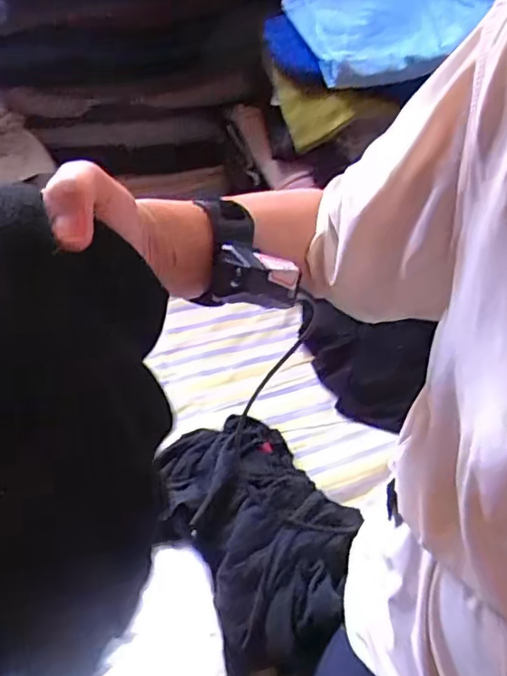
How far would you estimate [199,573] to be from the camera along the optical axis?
0.62 m

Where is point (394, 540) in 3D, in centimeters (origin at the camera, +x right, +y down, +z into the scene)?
(12.4, 17.8, 51.4)

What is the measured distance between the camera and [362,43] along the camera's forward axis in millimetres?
842

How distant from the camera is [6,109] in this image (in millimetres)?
975

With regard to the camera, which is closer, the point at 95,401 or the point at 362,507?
the point at 95,401

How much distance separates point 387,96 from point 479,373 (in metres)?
0.63

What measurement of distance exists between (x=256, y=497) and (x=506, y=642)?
289 millimetres

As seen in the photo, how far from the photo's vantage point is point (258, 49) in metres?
0.98

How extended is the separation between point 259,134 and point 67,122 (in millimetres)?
366

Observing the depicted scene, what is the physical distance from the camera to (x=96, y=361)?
296 mm

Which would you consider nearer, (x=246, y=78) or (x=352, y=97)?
(x=352, y=97)

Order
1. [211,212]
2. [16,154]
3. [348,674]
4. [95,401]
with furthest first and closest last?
[16,154] > [348,674] > [211,212] > [95,401]

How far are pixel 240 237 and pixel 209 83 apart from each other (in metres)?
0.69

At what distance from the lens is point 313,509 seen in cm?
62.9

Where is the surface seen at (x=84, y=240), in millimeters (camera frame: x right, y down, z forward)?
(-75, -43, 252)

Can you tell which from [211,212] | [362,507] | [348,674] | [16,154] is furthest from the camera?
[16,154]

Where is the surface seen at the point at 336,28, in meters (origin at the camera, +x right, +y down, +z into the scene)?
(0.121, -0.456, 0.850)

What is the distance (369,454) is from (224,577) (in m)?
0.25

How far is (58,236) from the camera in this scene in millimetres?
245

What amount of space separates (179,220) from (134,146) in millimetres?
738

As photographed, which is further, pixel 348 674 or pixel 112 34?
pixel 112 34

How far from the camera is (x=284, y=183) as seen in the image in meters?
0.92

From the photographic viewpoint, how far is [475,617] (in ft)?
1.37
